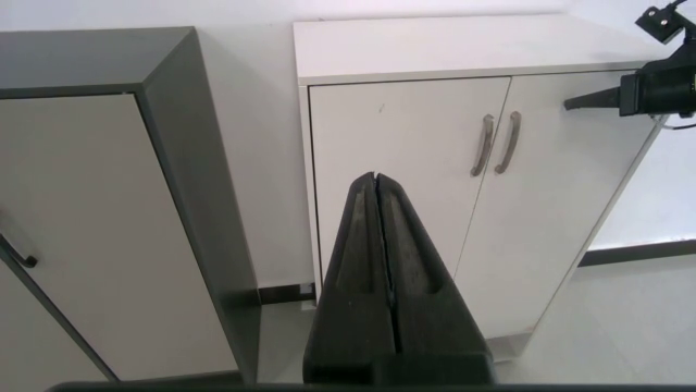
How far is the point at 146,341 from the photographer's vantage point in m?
0.66

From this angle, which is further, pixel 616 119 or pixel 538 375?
pixel 538 375

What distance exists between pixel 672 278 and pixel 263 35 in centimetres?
137.9

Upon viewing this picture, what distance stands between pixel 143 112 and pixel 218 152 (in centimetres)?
29.3

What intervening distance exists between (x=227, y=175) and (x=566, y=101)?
0.59m

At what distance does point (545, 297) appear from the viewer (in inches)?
29.16

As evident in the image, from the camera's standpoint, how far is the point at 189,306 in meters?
0.60

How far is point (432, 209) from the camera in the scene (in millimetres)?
534

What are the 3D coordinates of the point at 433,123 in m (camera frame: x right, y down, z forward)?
(0.106, -0.095, 0.438)

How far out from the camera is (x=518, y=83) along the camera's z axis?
422mm

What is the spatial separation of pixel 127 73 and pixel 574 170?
0.59 m

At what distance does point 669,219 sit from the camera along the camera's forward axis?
1.13 m

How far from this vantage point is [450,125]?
1.460 ft

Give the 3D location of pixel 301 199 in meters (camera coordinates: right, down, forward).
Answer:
(-0.101, -0.005, 0.836)

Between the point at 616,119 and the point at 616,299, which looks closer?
the point at 616,119

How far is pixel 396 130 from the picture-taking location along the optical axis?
0.43m

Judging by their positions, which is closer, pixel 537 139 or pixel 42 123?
pixel 42 123
